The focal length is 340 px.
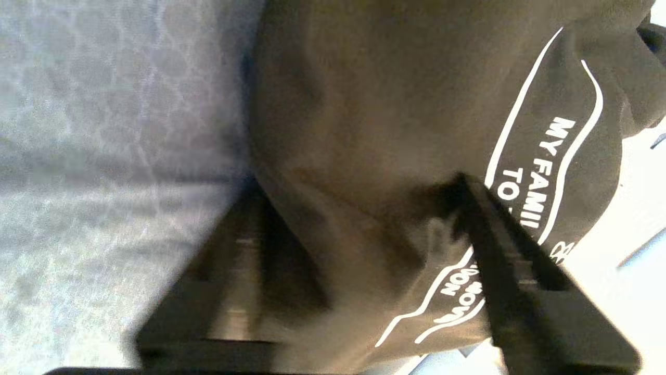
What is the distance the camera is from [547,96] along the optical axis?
0.407ft

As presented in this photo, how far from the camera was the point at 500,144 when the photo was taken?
12.1 cm

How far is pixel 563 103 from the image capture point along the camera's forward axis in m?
0.126

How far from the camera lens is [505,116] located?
11.9 centimetres

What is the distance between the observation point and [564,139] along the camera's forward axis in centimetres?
12.8

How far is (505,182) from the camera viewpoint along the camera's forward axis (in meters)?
0.127

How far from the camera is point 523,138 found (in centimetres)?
12.4

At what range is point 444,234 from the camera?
11.7 cm

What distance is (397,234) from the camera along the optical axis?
0.374 feet
